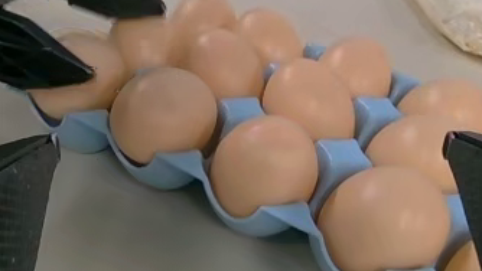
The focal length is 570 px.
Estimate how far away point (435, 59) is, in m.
0.440
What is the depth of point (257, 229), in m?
0.228
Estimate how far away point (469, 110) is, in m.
0.267
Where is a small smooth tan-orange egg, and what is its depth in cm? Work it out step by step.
Position in the image: (264, 165)
Edges: (211, 177), (315, 150)
Span in the image = sqrt((315 - 211)^2 + (177 - 150)^2) = 107 px
Physical span: about 4.2 cm
Depth = focal length * physical span / span in the image = 570 * 4.2 / 107 = 22.4 cm
